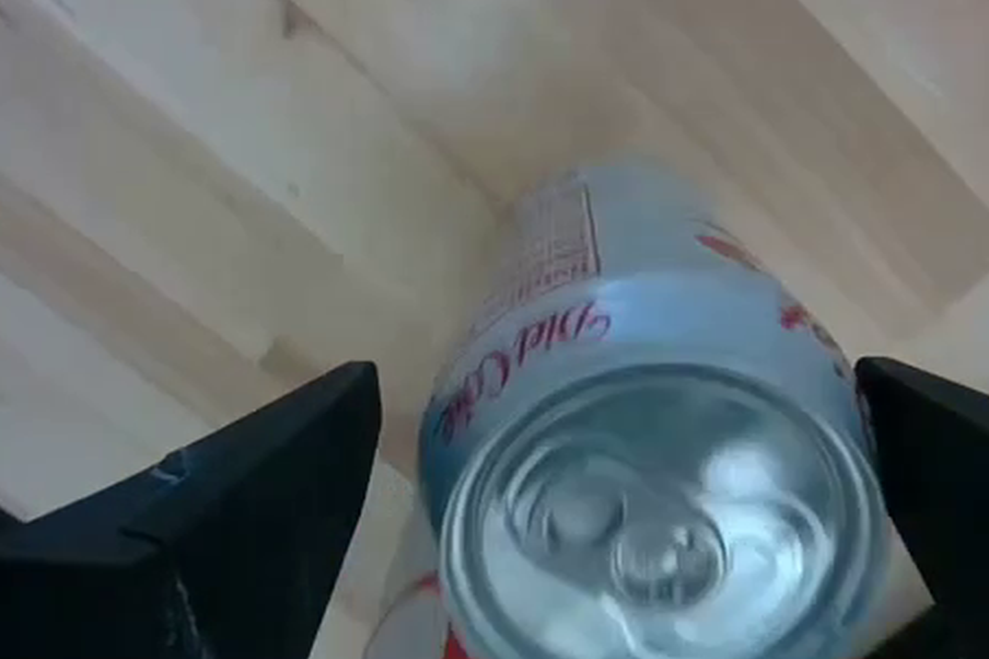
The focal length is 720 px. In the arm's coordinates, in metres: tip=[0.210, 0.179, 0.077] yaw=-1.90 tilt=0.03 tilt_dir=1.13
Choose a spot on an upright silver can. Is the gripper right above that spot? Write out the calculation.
Upright silver can: pixel (650, 478)
Going straight down, the gripper lands at: (630, 400)
Gap right in the image ~ 0.001 m
Gap up in the image ~ 0.004 m
Image right, in the arm's axes = (cos(yaw), sin(yaw)) = (cos(-1.90), sin(-1.90)) = (-0.323, -0.946)
Image up, in the arm's axes = (-sin(yaw), cos(yaw)) = (0.946, -0.323)
Move = gap right * image right + gap up * image up = 0.001 * (-0.323, -0.946) + 0.004 * (0.946, -0.323) = (0.003, -0.002) m
New position = tip + move = (0.210, 0.179) + (0.003, -0.002) = (0.213, 0.177) m
Distance to move = sqrt(0.003**2 + (-0.002)**2) = 0.004 m
Lined up (within 0.02 m)? 0.004 < 0.02, so yes
